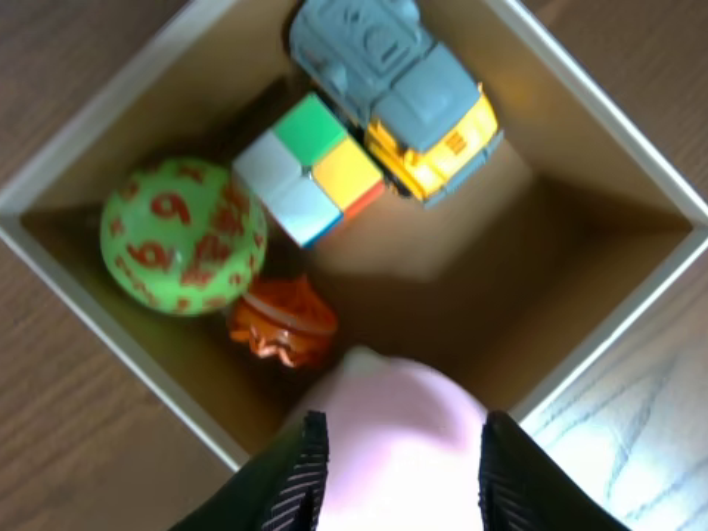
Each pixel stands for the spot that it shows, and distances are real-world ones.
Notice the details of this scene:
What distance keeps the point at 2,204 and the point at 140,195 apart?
4.5cm

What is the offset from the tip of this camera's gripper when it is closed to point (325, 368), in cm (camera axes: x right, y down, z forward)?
(-2.2, 2.3, 17.1)

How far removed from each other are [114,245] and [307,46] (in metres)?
0.111

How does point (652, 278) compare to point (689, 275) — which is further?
point (689, 275)

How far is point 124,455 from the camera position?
285 millimetres

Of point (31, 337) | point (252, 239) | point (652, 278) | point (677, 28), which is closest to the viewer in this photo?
point (652, 278)

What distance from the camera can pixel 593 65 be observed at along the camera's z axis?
25.7 cm

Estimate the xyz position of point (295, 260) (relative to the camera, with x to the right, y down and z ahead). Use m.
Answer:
(-0.032, -0.003, 0.272)

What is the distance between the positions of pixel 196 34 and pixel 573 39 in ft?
0.657

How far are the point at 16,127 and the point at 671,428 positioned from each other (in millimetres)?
410

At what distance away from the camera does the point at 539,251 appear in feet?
0.859

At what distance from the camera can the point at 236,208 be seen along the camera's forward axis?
0.657 ft

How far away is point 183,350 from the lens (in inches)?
8.26

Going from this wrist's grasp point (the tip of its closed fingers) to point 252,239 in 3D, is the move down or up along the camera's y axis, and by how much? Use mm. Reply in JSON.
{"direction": "up", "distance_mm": 45}

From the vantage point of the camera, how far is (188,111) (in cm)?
21.7

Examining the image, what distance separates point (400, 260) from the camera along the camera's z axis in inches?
10.56

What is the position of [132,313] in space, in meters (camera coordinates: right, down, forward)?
(-0.089, 0.019, 0.200)

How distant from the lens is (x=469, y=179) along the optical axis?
0.263 metres

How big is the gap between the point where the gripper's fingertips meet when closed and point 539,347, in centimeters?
13.0

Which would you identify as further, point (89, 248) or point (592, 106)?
point (89, 248)

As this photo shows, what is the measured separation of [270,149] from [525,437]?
0.564ft

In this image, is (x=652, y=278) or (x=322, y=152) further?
(x=322, y=152)

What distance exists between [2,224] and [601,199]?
9.48 inches

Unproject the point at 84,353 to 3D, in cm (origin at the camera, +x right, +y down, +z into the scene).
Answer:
(-15.2, 5.0, 28.4)

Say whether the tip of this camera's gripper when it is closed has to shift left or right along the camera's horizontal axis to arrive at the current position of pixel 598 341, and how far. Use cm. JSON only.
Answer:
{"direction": "right", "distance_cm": 7.9}

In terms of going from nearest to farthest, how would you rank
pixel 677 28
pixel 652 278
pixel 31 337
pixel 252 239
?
pixel 652 278
pixel 252 239
pixel 677 28
pixel 31 337

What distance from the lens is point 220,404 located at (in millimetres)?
196
